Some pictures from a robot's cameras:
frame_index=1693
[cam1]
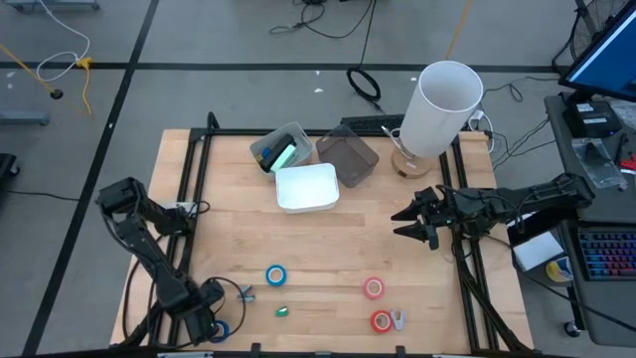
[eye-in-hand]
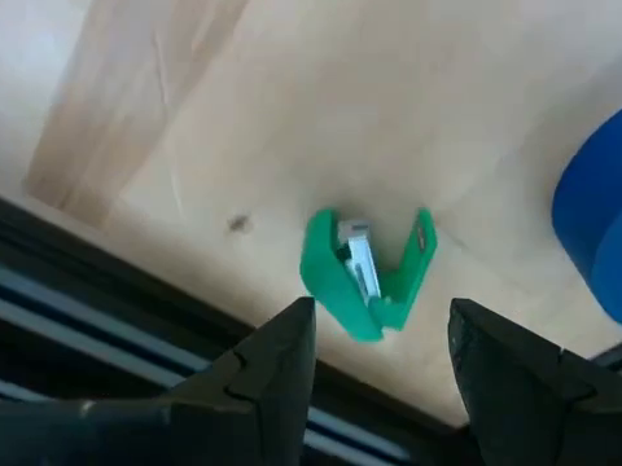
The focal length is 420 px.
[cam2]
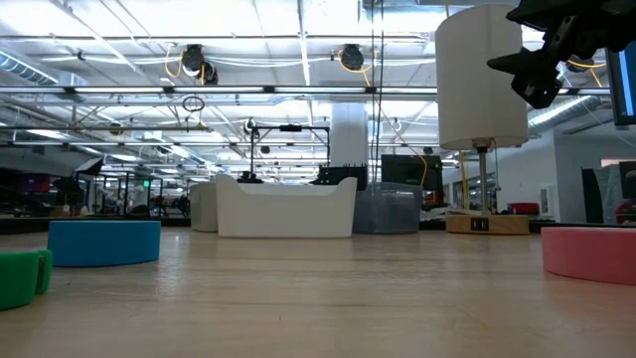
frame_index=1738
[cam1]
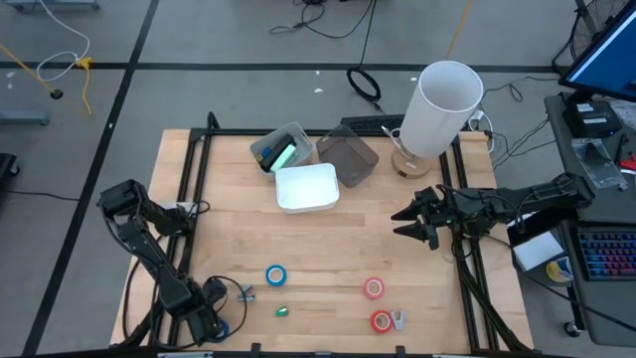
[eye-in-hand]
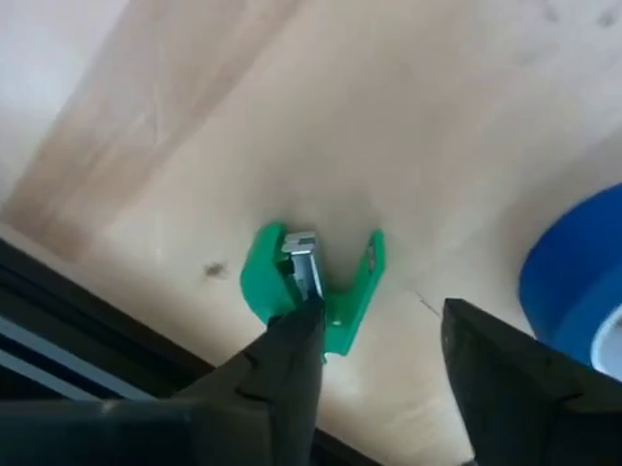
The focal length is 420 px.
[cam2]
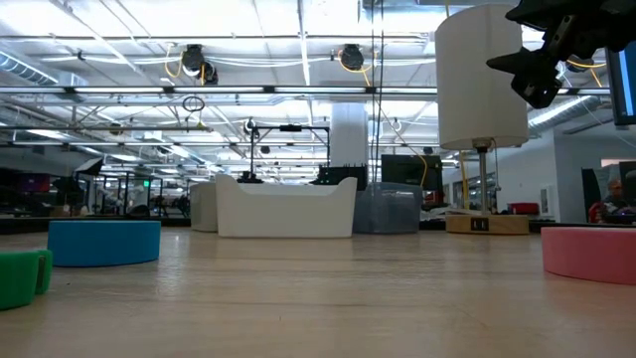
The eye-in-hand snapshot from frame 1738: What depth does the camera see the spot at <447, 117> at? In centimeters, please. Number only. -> 9.4
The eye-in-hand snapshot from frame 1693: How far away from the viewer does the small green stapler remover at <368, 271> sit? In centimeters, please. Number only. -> 11.2
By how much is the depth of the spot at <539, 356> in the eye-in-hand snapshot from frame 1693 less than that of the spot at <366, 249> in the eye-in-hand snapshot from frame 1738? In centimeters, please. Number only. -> 4.8
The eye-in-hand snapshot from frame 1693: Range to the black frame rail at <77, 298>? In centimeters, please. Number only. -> 12.8
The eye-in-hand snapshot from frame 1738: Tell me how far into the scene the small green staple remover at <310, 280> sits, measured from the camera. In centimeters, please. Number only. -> 10.9
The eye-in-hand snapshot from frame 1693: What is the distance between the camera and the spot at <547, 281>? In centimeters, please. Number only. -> 12.9
